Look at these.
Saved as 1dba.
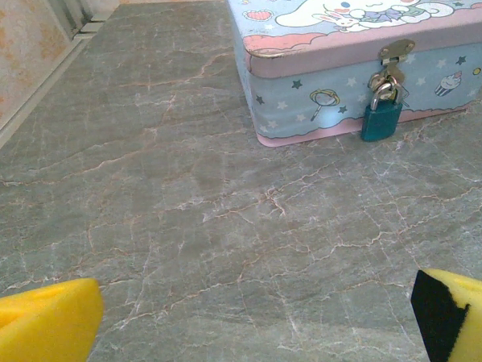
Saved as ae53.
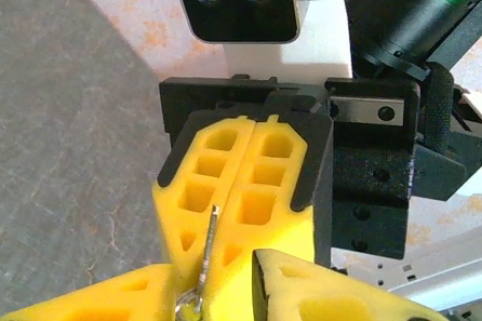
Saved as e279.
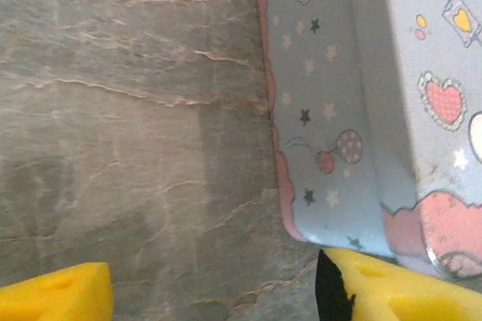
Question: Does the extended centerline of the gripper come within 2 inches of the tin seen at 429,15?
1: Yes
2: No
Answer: 2: No

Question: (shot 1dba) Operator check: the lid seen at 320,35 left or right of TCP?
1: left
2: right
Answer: 2: right

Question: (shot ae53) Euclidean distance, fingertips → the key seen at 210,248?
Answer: 0.6 inches

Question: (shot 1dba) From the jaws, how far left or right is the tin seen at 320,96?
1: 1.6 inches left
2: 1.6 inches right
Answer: 2: 1.6 inches right

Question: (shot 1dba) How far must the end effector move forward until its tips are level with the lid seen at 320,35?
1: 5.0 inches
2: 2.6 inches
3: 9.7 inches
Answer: 1: 5.0 inches

